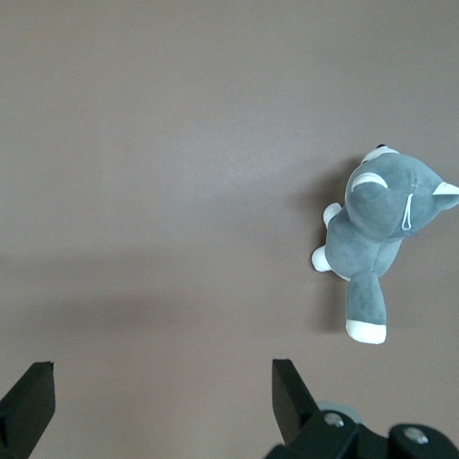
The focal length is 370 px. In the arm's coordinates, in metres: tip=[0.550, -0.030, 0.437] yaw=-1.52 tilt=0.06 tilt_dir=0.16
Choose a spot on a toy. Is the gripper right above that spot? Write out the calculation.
Toy: pixel (394, 195)
Where the gripper would land: (180, 251)
Offset right in the image ≈ 0.266 m
Offset up in the image ≈ 0.083 m
Image right, in the arm's axes = (cos(yaw), sin(yaw)) = (cos(-1.52), sin(-1.52)) = (0.051, -0.999)
Image up, in the arm's axes = (-sin(yaw), cos(yaw)) = (0.999, 0.051)
Move = offset right · image right + offset up · image up = 0.266 · (0.051, -0.999) + 0.083 · (0.999, 0.051) = (0.096, -0.262) m
New position = tip + move = (0.550, -0.030) + (0.096, -0.262) = (0.646, -0.292) m
Length of the move = √(0.096² + (-0.262)²) = 0.279 m
Lined up (within 0.02 m)? 0.279 ≥ 0.02, so no
